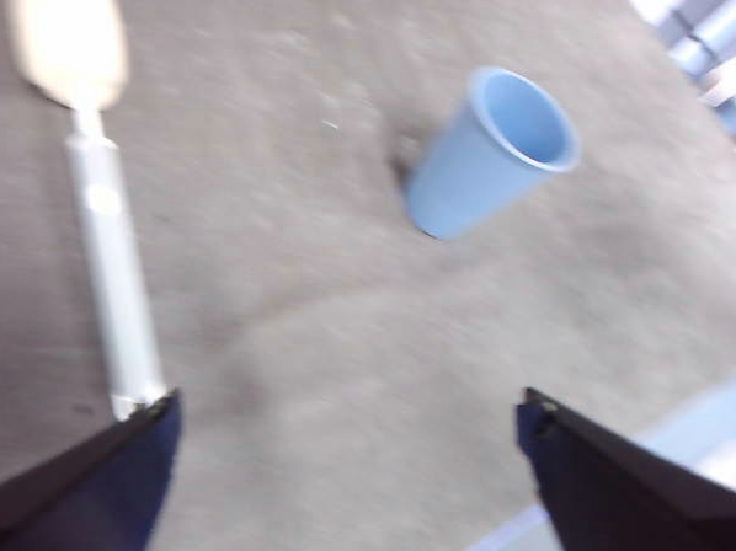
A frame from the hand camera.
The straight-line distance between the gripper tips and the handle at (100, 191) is twenty-three centimetres.
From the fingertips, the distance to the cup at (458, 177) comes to twenty-seven centimetres.
